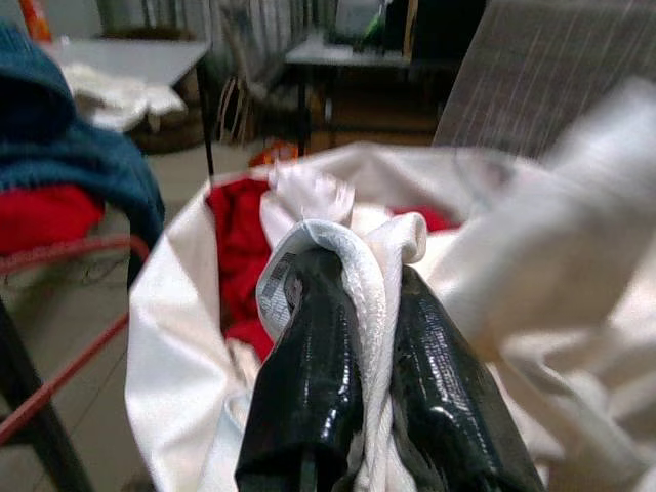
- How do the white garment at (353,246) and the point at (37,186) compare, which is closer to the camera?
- Looks like the white garment at (353,246).
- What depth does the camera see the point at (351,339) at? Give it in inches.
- Maybe 2.5 inches.
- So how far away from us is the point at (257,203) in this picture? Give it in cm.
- 35.3 centimeters, roughly.
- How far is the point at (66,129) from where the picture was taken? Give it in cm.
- The camera is 36.6 centimeters from the point at (66,129).
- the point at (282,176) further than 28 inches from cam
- Nope.
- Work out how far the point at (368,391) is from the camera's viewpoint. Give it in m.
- Its depth is about 0.066 meters.
